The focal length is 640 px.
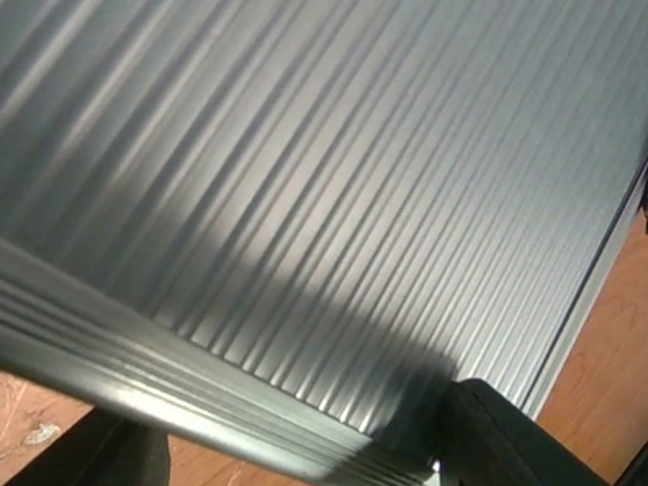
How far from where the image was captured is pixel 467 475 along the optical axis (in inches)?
3.35

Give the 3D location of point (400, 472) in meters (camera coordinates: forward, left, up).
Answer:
(0.092, -0.010, -0.031)

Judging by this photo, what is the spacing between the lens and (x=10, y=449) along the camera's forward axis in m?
0.119

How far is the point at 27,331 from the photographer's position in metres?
0.055

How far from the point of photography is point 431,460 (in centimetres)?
9.6

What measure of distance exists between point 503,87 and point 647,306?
0.338 meters

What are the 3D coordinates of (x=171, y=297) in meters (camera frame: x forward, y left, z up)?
(0.062, 0.015, -0.005)

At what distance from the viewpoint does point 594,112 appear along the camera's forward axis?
10.5 centimetres

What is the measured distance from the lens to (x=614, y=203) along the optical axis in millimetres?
117

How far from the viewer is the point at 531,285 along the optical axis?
0.339 feet

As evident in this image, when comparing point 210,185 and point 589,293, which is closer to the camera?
point 210,185

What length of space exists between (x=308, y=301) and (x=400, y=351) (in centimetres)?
1.9

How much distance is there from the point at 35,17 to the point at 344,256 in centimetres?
4.2

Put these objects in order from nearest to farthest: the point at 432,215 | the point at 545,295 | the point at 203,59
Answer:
the point at 203,59, the point at 432,215, the point at 545,295

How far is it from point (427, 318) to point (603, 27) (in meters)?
0.055

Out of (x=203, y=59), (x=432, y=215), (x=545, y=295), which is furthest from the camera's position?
(x=545, y=295)

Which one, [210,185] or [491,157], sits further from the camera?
[491,157]

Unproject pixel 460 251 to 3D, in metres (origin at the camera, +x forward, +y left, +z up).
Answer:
(0.090, -0.019, -0.001)

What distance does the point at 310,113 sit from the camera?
0.222 ft

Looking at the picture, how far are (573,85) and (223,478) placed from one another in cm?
12.3

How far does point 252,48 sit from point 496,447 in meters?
0.051

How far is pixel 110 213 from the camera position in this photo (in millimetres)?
57
